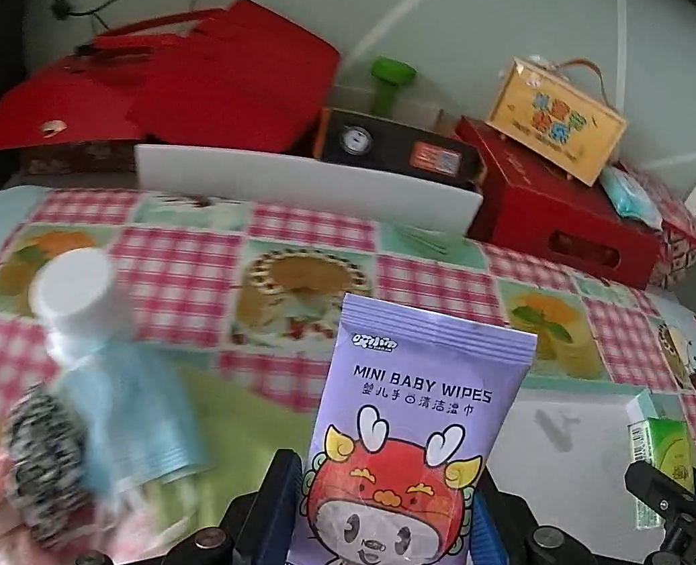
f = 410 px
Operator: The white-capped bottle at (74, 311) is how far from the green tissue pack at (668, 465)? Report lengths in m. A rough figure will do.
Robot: 0.32 m
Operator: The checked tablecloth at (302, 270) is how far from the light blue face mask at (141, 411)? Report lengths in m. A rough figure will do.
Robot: 0.20 m
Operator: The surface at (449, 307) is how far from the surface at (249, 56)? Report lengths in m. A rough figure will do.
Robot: 0.38 m
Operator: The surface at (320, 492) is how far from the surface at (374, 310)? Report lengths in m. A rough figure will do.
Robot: 0.05 m
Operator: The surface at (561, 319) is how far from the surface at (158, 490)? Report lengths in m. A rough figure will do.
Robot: 0.39 m
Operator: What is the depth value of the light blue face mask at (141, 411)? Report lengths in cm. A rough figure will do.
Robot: 18 cm
